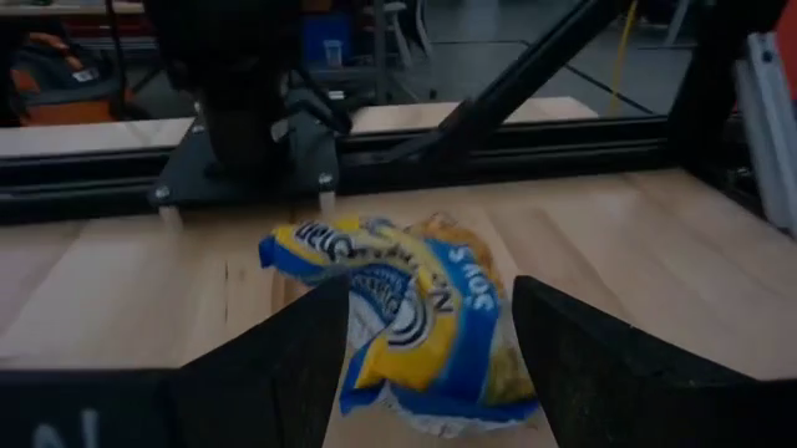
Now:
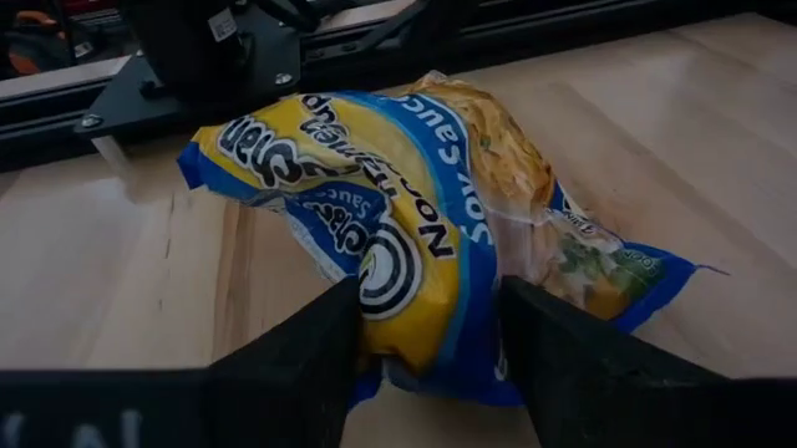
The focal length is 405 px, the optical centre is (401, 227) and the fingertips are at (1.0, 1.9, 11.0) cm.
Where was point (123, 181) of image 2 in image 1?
[179, 243]
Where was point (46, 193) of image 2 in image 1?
[111, 247]
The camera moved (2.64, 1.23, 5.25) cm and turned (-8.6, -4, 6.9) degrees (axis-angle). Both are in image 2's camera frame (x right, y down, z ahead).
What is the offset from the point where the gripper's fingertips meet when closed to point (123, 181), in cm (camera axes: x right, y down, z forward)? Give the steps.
Match in image 1: (179, 243)
Lens distortion: small
Corrected for the turn = (179, 243) rotated by (8.6, 4, -6.9) degrees = (214, 207)
Parallax in x = 214 - 123 = 91 px
Pixels from centre = 214 - 401 = -187 px
Depth = (focal length × move right - pixels from centre × move ahead) / parallax = (405 × 2.64 - (-187) × 5.25) / 91 = (1069.2 - (-981.75)) / 91 = 2050.95 / 91 = 22.5 cm
Right of the camera ≈ -15.6 cm
Down from the camera ≈ -2.6 cm
From the fingertips = (right, down, depth) - fingertips = (-15.6, -2.6, 22.5) - (1.0, 1.9, 11.0) = (-16.6, -4.5, 11.5) cm
If I closed now, would that point be between the fingertips? no
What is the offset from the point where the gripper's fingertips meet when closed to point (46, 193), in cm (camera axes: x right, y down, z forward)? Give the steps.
Match in image 1: (111, 247)
Lens distortion: small
Corrected for the turn = (111, 247) rotated by (8.6, 4, -6.9) degrees = (153, 218)
Parallax in x = 153 - 46 = 107 px
Pixels from centre = 153 - 401 = -248 px
Depth = (focal length × move right - pixels from centre × move ahead) / parallax = (405 × 2.64 - (-248) × 5.25) / 107 = (1069.2 - (-1302)) / 107 = 2371.2 / 107 = 22.2 cm
Right of the camera ≈ -19.8 cm
Down from the camera ≈ -1.9 cm
From the fingertips = (right, down, depth) - fingertips = (-19.8, -1.9, 22.2) - (1.0, 1.9, 11.0) = (-20.8, -3.8, 11.2) cm
If I closed now, would that point be between the fingertips? no
